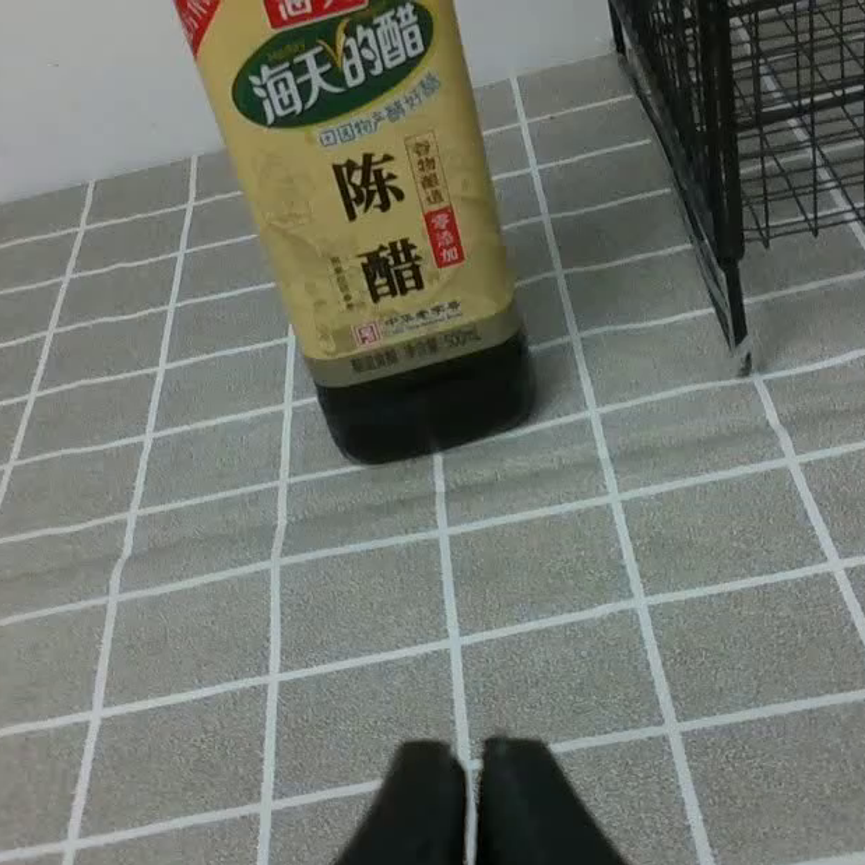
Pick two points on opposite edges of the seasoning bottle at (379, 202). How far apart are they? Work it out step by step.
True size ≈ 6.4 cm
Edge pixels: (260, 239), (488, 169)
Size in the image = √((488 − 260)² + (239 − 169)²) = 239 px
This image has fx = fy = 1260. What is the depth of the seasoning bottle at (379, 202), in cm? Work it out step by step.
Depth = focal length × true size ÷ size in the image = 1260 × 6.4 ÷ 239 = 33.7 cm
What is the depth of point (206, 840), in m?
0.290
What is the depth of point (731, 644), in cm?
29.9
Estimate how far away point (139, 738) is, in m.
0.317
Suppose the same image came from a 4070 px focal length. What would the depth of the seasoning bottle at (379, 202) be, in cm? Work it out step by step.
Depth = focal length × true size ÷ size in the image = 4070 × 6.4 ÷ 239 = 109.0 cm
